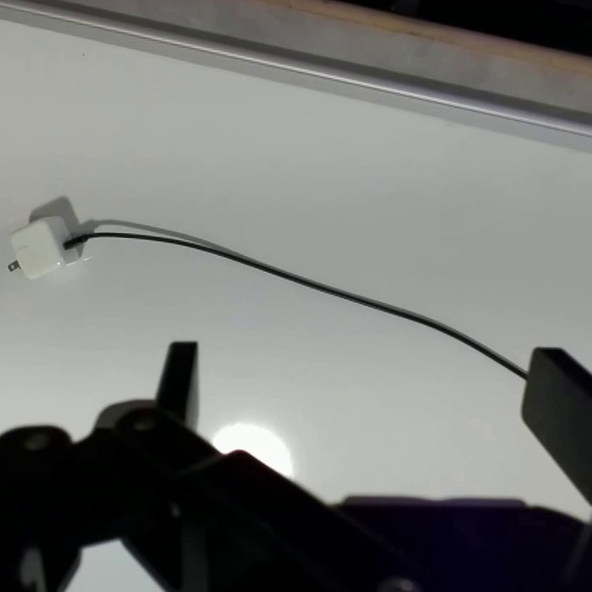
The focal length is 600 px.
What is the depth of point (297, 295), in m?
0.50
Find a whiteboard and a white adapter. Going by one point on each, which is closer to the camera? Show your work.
Whiteboard: pixel (549, 245), depth ≈ 43.5 cm
White adapter: pixel (38, 239), depth ≈ 52.1 cm
Comparison: 43.5 < 52.1
Closer to the camera: whiteboard
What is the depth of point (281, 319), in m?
0.50
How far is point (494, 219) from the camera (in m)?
0.44
